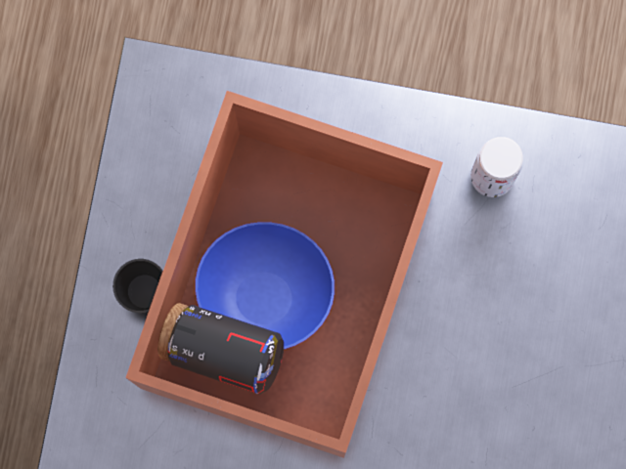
- Identify the one closer to the camera: the bowl near <267, 279> or pixel <603, 62>. Answer in a sentence.
- From the camera's viewpoint, the closer of the bowl near <267, 279> and pixel <603, 62> is the bowl near <267, 279>.
- How far away does the jar near <497, 167> sit from the point where this was shot, in metres? Roughly is fine. Answer in a sentence.
- Along the camera's viewing axis, the jar near <497, 167> is 2.7 m out.
- Tell me which of pixel <74, 263> and pixel <302, 282> sits nearer to the lens. Answer in a sentence.
- Weighing pixel <74, 263> against pixel <302, 282> for camera distance, the nearer is pixel <302, 282>.
- Tell me the distance from the camera to the cup near <137, 284>. [metres] Roughly is fine. Answer in a sentence.
- Seen from the camera, the cup near <137, 284> lies at a depth of 2.8 m.
- How far apart are the cup near <137, 284> and the jar near <497, 167> in real space, point to point, in metres? Roughly is fine. Answer in a sentence.
- Measured point to point, the cup near <137, 284> and the jar near <497, 167> are 0.5 m apart.
- What distance is pixel <245, 349> from the camera at, in metres? Roughly is fine. Answer in a sentence.
- Along the camera's viewing axis, pixel <245, 349> is 2.6 m out.
- Give me the depth of pixel <305, 388>. [metres] Roughly is fine. Answer in a sentence.
- Pixel <305, 388> lies at roughly 2.8 m from the camera.
- Under 1.7 m from the camera, pixel <343, 237>? Answer yes or no.
- no
